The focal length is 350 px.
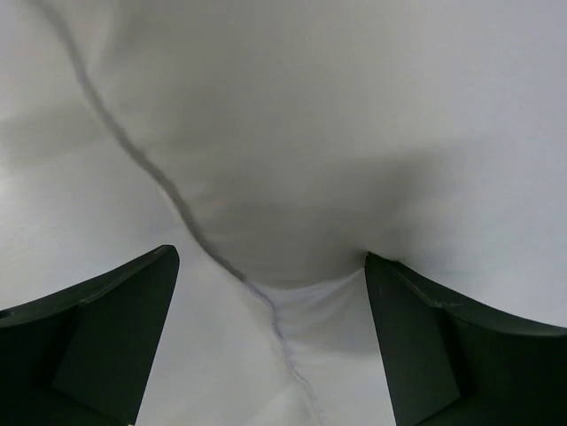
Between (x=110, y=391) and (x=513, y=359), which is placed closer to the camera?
(x=513, y=359)

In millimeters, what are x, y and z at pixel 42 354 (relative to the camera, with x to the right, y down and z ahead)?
(-47, 27, 68)

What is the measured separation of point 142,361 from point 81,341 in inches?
1.53

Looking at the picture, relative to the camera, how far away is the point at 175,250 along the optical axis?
14.9 cm

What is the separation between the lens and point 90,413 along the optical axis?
8.6 centimetres

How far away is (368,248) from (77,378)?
11.1 centimetres

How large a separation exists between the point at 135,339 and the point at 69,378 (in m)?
0.033

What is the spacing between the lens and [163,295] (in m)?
0.134

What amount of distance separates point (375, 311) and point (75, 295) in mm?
102

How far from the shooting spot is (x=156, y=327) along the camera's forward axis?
12.7 centimetres

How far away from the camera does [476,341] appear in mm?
64

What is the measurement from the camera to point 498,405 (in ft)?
0.202

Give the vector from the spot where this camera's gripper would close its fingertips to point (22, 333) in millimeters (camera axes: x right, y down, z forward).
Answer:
(-41, 5, -87)

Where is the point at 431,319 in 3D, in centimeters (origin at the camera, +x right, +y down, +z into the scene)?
(3.6, 2.5, 8.3)

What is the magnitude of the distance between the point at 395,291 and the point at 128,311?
83 millimetres

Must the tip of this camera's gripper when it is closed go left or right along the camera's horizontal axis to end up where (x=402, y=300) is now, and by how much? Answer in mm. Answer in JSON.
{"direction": "right", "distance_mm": 42}

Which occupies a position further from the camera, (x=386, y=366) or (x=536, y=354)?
(x=386, y=366)

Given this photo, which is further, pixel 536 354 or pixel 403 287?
pixel 403 287

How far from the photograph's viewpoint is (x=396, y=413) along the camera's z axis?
11.0 centimetres

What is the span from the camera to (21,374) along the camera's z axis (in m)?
0.063

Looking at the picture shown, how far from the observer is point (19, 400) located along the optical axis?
0.214ft

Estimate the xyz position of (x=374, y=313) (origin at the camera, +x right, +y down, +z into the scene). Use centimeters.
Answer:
(3.6, 3.8, 13.7)

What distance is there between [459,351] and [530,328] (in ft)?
0.045

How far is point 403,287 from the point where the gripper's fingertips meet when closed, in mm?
62
